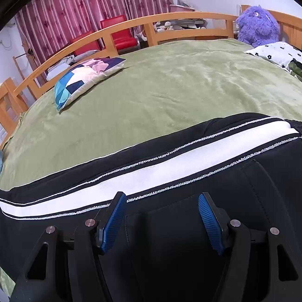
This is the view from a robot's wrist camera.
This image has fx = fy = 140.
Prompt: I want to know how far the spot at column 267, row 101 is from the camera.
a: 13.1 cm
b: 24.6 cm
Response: b

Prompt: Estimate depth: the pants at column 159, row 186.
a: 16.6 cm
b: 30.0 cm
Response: a

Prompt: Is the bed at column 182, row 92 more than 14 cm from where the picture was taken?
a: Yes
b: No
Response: a

